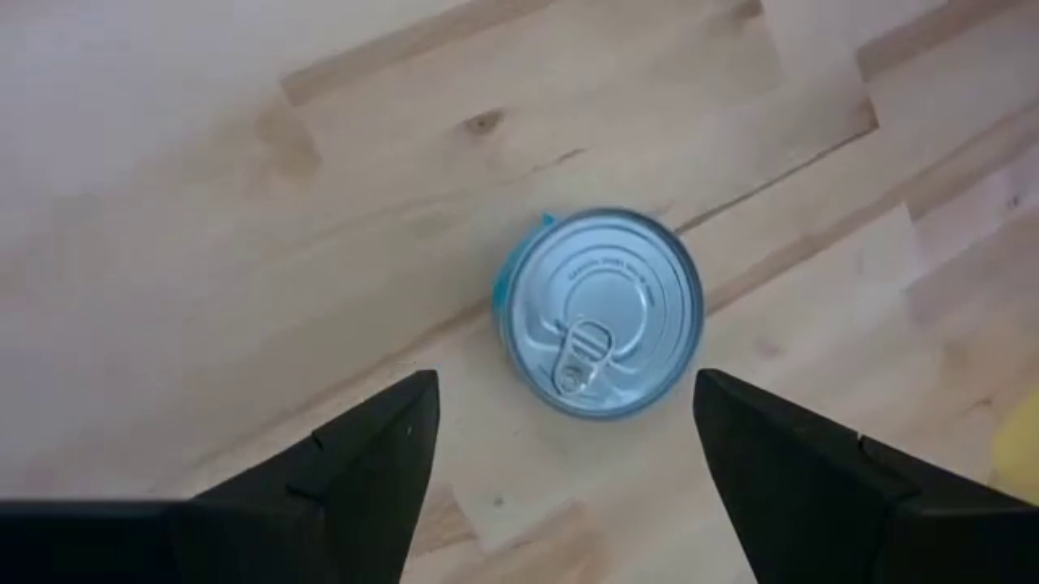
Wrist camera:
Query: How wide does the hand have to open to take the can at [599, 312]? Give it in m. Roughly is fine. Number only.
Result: 0.09
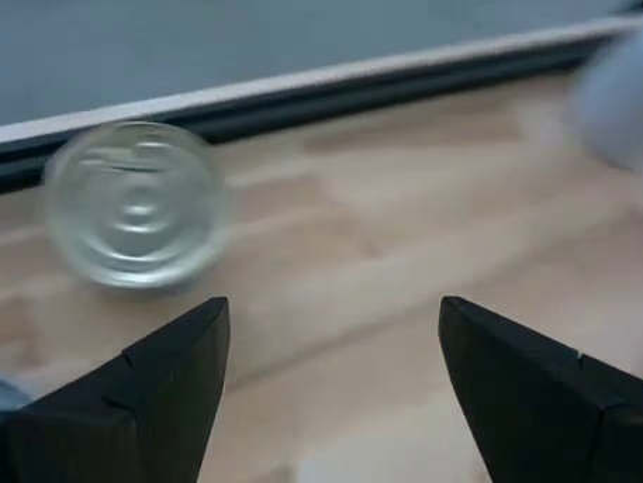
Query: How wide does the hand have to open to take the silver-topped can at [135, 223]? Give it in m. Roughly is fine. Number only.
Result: 0.08
